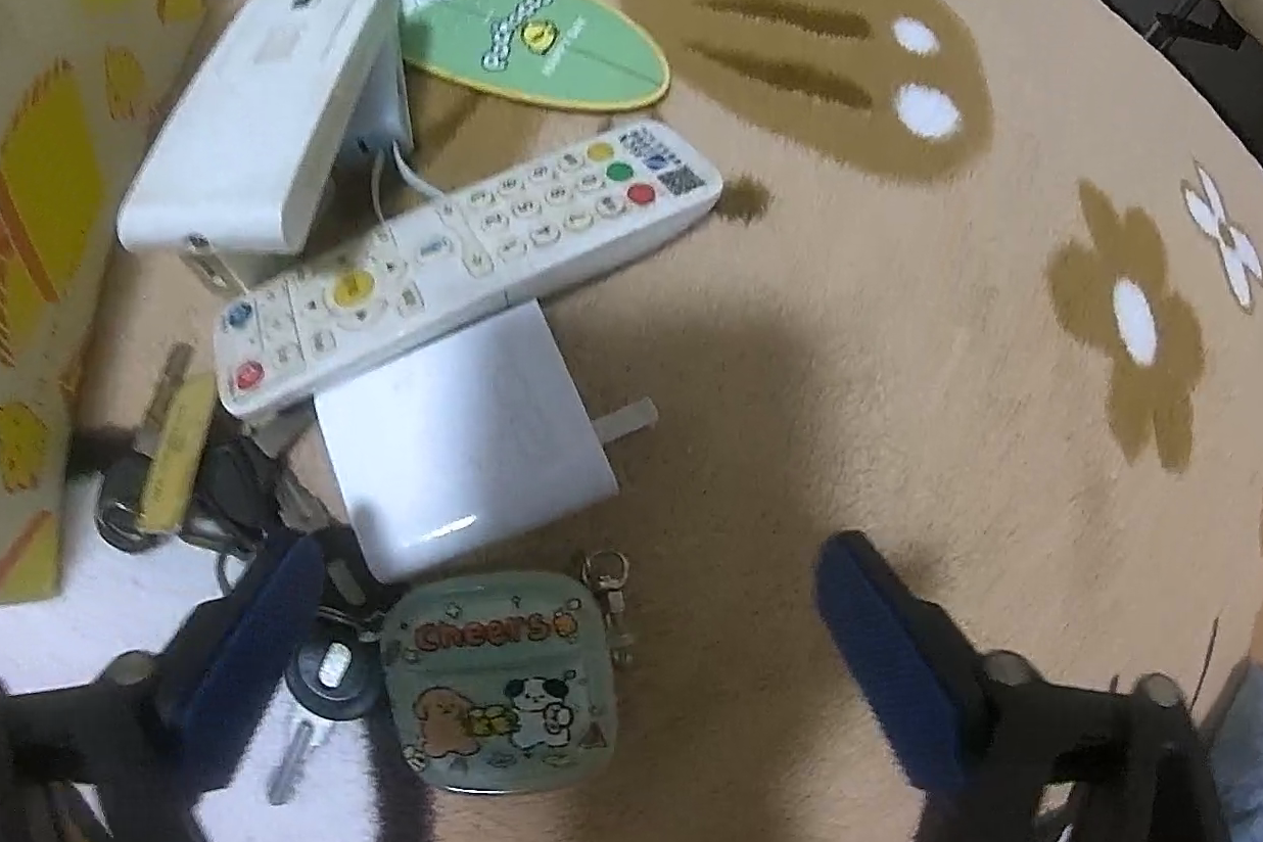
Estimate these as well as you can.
**Question:** Pretend the robot grabs the green oval card and brings it to the yellow tag. Does the gripper carry it left or right in the frame?
**Answer:** left

**Question:** Horizontally in the photo, is the path from the white charger block at x=468, y=448 to the yellow tag to the right or to the left?
**Answer:** left

**Question:** Direction check: does moving the white remote to the yellow tag mean going left or right in the image?
**Answer:** left

**Question:** Toward the white charger block at x=468, y=448, does the white remote need to move up or down in the image?
**Answer:** down

**Question:** With the gripper fingers opening to 10 centimeters, is the white charger block at x=468, y=448 too wide to fit between them? Yes or no?
**Answer:** no

**Question:** With respect to the picture, does the white remote head down or up to reach the green oval card?
**Answer:** up

